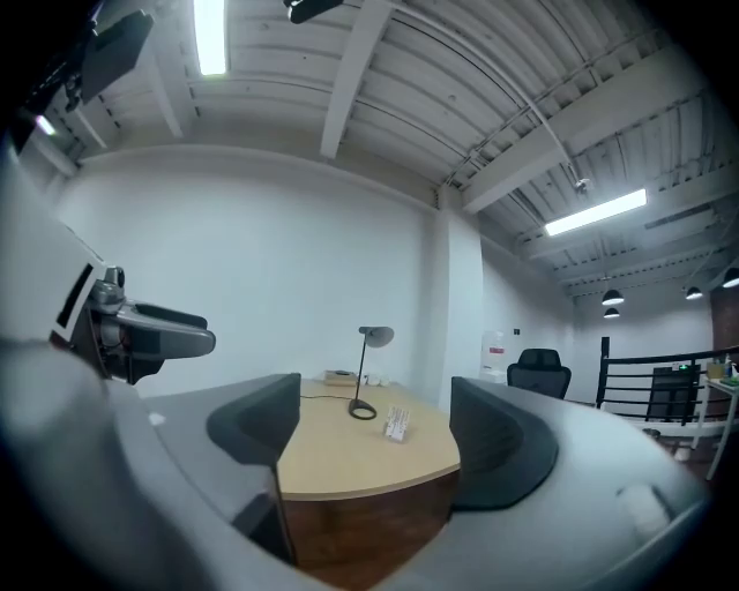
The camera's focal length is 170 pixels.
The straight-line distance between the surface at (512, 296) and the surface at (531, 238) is 1.13 metres.
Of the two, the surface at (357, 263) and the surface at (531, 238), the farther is the surface at (531, 238).
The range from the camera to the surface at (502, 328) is 2.10 metres.
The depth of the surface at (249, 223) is 1.20 metres.
